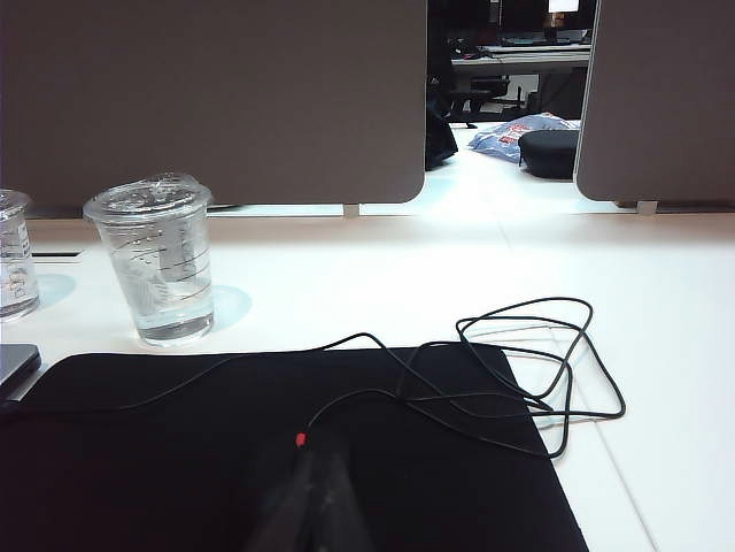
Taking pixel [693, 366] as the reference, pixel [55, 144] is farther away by 296 mm.
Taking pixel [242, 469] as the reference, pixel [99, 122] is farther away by 366 mm.
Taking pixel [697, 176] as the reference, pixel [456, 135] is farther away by 553 mm.
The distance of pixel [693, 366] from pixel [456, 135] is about 914 mm.
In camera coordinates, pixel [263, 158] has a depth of 691 mm.
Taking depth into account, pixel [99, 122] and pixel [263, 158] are 214 mm apart.
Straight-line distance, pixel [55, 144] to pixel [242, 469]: 589 mm.
